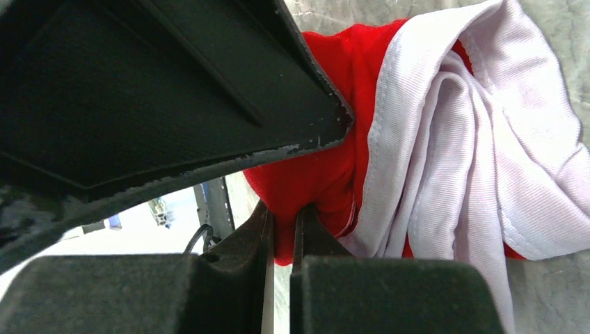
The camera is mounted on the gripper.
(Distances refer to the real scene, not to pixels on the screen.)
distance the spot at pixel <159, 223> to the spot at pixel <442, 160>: 805 mm.
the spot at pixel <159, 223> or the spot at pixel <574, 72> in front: The spot at pixel <574, 72>.
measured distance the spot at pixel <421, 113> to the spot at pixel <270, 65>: 42 mm.
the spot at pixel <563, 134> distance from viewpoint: 74 mm.
